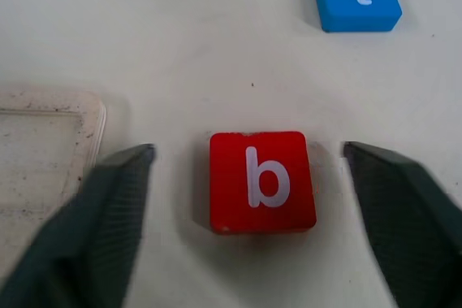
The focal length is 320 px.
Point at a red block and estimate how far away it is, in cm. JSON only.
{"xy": [261, 187], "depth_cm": 9.7}
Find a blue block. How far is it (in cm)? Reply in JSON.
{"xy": [356, 0], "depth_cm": 13.3}
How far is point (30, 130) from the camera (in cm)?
11.1
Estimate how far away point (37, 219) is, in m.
0.10
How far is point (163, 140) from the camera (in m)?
0.12
